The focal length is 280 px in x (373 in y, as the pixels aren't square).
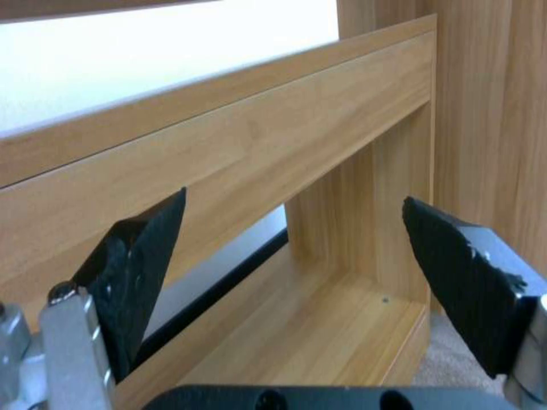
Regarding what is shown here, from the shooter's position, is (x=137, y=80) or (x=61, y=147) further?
(x=137, y=80)

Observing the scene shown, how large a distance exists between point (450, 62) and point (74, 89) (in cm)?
67.0

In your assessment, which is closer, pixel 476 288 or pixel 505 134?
pixel 476 288

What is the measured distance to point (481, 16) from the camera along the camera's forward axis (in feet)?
1.397

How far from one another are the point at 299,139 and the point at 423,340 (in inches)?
19.03

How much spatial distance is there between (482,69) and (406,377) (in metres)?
0.427

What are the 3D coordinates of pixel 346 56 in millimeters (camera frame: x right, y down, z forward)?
(77, -118, 288)

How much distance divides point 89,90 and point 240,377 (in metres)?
0.492

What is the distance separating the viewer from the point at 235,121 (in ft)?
0.683

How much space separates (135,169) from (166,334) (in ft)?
2.232

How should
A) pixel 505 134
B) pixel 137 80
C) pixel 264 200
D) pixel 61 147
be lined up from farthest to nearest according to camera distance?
1. pixel 137 80
2. pixel 505 134
3. pixel 264 200
4. pixel 61 147

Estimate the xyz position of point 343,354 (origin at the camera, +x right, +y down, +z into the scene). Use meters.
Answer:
(0.134, 0.205, 0.515)

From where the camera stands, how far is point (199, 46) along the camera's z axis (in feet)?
2.112

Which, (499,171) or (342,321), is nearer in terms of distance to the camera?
(499,171)

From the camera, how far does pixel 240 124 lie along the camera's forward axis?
8.33 inches

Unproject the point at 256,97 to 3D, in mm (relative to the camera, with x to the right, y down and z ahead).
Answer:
(-12, -65, 219)

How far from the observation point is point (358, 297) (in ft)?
1.985

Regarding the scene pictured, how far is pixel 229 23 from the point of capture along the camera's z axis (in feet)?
2.240

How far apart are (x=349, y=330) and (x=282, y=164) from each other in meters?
0.401

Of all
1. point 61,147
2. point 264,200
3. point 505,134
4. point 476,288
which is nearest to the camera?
point 476,288

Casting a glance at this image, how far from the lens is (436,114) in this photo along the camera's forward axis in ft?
1.683

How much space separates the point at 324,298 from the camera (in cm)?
63.3

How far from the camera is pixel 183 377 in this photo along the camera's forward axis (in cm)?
54.0
